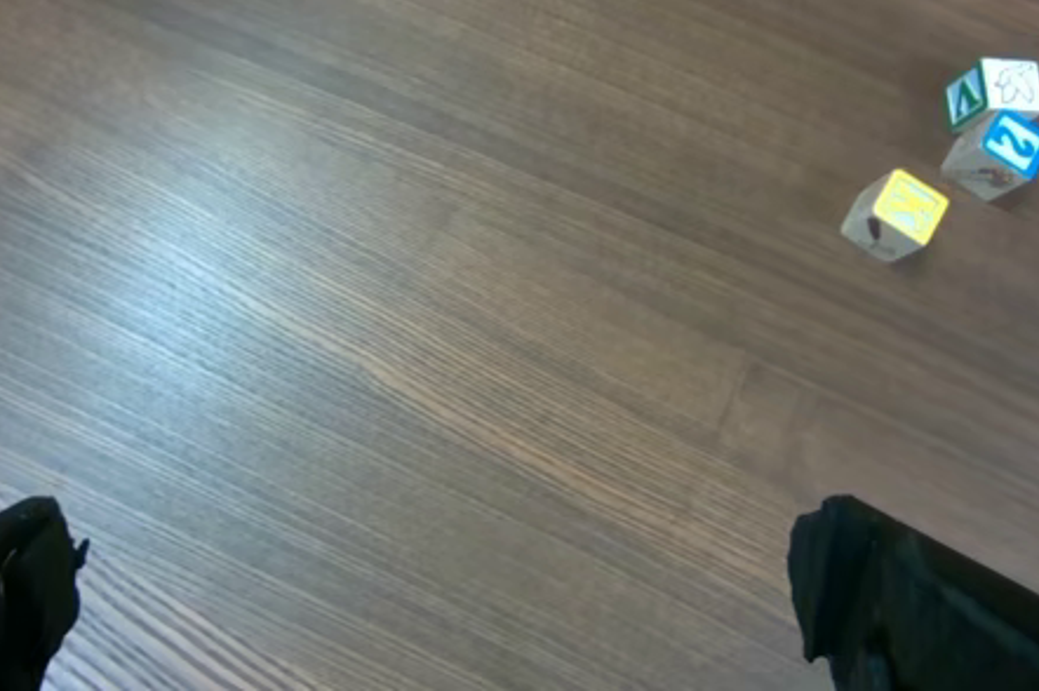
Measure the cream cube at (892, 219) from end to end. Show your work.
Real size ≈ 4.0 cm
Endpoints: (871, 251), (918, 181)
Size in the image = √((918 - 871)² + (251 - 181)²) = 84 px
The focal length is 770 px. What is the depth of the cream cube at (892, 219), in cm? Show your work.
Depth = focal length · real size / size in the image = 770 · 4.0 / 84 = 36.7 cm
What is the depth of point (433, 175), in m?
0.40
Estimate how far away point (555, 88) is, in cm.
41.7
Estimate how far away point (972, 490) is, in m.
0.36
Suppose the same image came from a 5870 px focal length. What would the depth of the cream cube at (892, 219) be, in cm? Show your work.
Depth = focal length · real size / size in the image = 5870 · 4.0 / 84 = 279.5 cm
